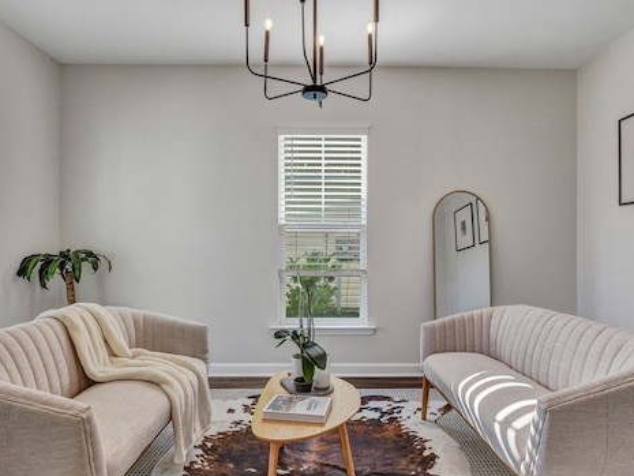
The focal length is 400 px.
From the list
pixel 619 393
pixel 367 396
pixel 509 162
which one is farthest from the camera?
pixel 509 162

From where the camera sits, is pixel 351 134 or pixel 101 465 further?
pixel 351 134

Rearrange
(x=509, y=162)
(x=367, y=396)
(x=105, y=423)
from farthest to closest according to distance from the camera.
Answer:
1. (x=509, y=162)
2. (x=367, y=396)
3. (x=105, y=423)

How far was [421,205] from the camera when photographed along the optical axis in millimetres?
3645

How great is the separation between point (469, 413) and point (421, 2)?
2572mm

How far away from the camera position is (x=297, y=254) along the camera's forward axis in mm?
3714

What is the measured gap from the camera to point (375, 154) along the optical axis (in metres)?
3.66

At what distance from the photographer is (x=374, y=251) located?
11.9 feet

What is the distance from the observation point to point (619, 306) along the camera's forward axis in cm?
306

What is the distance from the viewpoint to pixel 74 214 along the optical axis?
373cm

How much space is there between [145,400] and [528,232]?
11.0 feet

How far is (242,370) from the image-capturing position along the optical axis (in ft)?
11.8

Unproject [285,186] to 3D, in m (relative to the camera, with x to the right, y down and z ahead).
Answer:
(-0.28, -0.46, 3.71)

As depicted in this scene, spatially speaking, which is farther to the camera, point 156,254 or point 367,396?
point 156,254

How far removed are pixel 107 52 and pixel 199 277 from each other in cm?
203

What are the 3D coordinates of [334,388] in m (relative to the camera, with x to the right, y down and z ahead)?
(0.10, 0.80, 2.10)

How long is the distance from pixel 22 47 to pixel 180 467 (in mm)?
3366

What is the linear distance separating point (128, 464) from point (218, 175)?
8.41ft

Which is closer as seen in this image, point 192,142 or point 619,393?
point 619,393

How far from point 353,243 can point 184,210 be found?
1.55 metres

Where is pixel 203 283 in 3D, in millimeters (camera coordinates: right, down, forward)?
(-1011, 412, 3671)

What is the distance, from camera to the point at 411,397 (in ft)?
9.95

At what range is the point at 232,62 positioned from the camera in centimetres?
363
